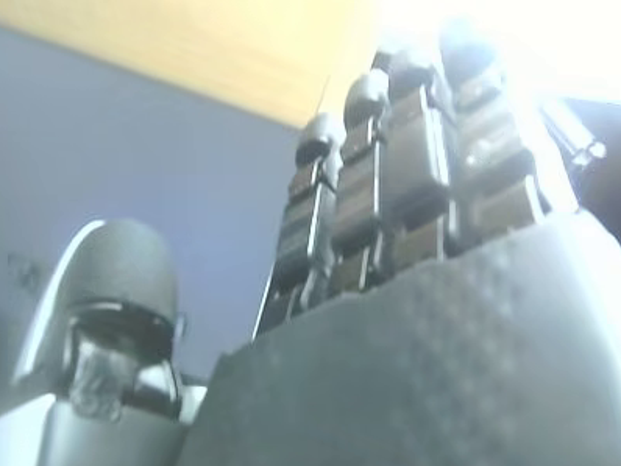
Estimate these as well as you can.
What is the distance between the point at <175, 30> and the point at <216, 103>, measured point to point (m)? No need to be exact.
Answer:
0.04 meters
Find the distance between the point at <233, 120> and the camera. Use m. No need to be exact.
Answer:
0.24 meters
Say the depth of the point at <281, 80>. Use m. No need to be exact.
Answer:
0.23 meters
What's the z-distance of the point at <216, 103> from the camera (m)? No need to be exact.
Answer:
0.24 meters
